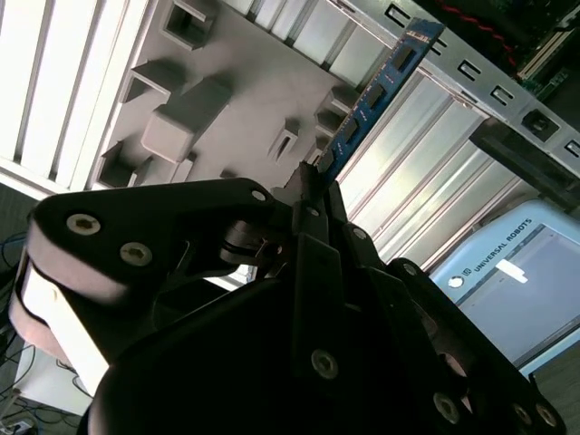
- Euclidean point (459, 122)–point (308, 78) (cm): 15.5
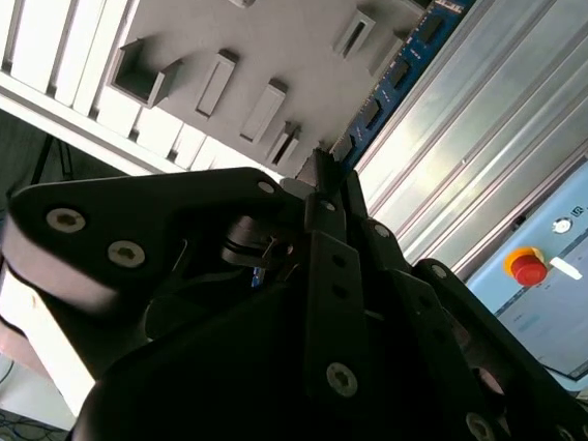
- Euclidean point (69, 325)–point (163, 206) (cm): 3.0
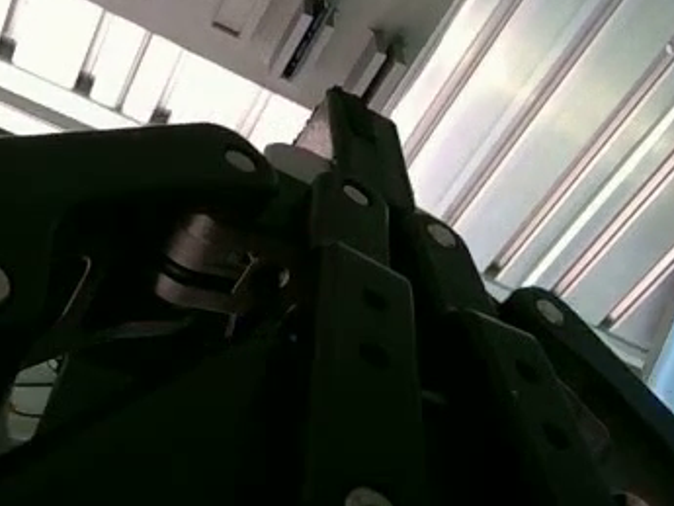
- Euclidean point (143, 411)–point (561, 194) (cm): 35.9
